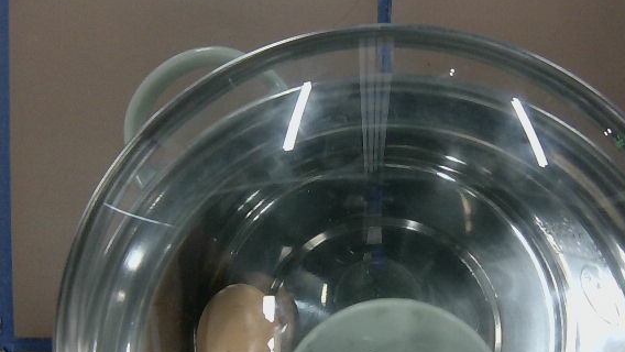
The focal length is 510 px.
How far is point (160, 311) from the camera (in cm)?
21.6
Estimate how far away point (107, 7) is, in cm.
32.0
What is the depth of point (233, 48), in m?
0.319
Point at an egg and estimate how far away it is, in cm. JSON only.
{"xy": [238, 325], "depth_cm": 25.3}
